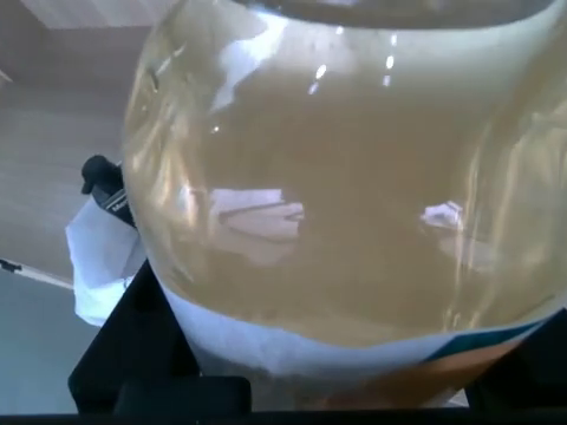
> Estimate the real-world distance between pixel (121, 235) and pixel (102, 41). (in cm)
Straight line: 50.9cm.
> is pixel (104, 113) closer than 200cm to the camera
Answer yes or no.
yes
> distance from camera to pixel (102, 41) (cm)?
77.8cm, roughly.
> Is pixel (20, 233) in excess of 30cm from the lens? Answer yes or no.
yes
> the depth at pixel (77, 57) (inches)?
Depth: 30.5in.
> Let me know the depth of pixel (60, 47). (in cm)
Its depth is about 80.9cm.
